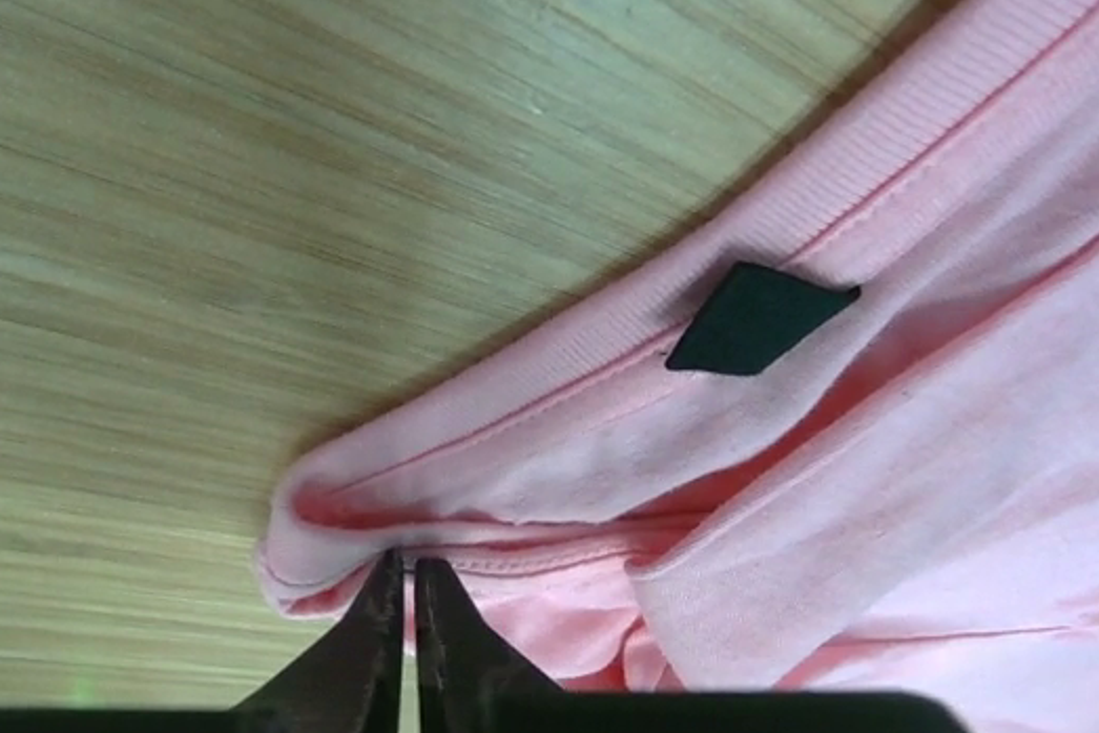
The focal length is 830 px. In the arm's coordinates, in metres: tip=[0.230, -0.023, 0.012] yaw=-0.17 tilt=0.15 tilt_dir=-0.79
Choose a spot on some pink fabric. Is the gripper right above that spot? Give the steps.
Pink fabric: at (866, 515)
Going straight down, the gripper lands at: (411, 548)
Gap right in the image ≈ 0.073 m
Gap up in the image ≈ 0.021 m
Image right, in the arm's axes = (cos(yaw), sin(yaw)) = (cos(-0.17), sin(-0.17)) = (0.986, -0.169)
Image up, in the arm's axes = (-sin(yaw), cos(yaw)) = (0.169, 0.986)
Move = gap right × image right + gap up × image up = 0.073 × (0.986, -0.169) + 0.021 × (0.169, 0.986) = (0.076, 0.008) m
Target = tip + move = (0.230, -0.023) + (0.076, 0.008) = (0.306, -0.015) m
Length of the move = √(0.076² + 0.008²) = 0.076 m
Lined up (within 0.02 m)? 0.076 ≥ 0.02, so no
